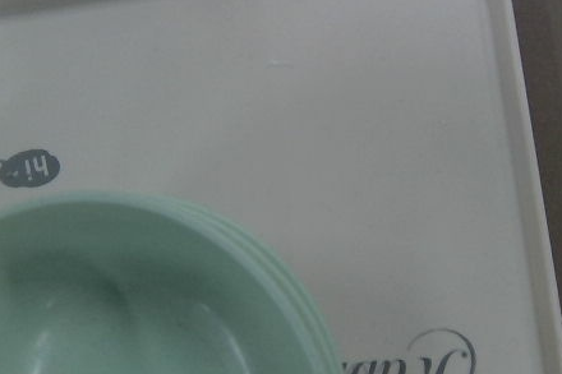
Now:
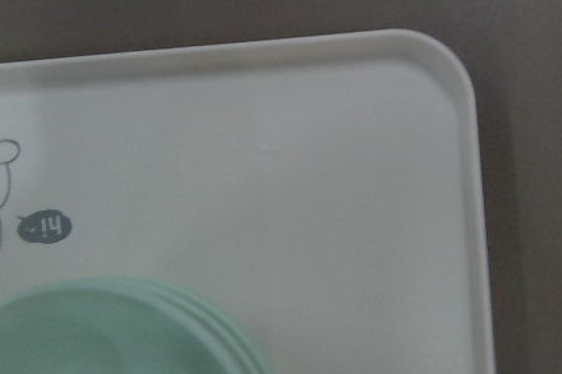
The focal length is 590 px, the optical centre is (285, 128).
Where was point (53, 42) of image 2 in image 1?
out of view
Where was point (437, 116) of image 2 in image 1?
[467, 11]
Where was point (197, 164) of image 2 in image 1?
[198, 85]
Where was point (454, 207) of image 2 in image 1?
[493, 110]
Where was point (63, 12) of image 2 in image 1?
out of view
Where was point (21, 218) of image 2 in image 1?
[1, 162]
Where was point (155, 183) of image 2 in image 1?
[152, 110]
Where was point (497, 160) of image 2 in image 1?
[538, 54]
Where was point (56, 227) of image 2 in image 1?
[42, 168]
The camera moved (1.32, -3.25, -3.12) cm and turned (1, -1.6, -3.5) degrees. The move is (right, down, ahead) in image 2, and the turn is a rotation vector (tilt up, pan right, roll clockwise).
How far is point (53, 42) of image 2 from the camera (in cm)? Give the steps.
In image 1: out of view, so can't triangulate
Depth ≈ 30.1 cm
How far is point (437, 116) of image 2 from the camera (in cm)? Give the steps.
In image 1: (467, 11)
Lens distortion: small
Without the rotation = (467, 11) rotated by (-1, 1.6, 3.5) degrees = (491, 33)
Disparity in y = 33 − 116 = -83 px
Pixels from centre = 33 − 128 = -95 px
Depth = (focal length × move down − pixels from centre × move ahead) / disparity = (590 × (-3.25) − (-95) × (-3.12)) / (-83) = (-1917.5 − 296.4) / (-83) = -2213.9 / (-83) = 26.7 cm
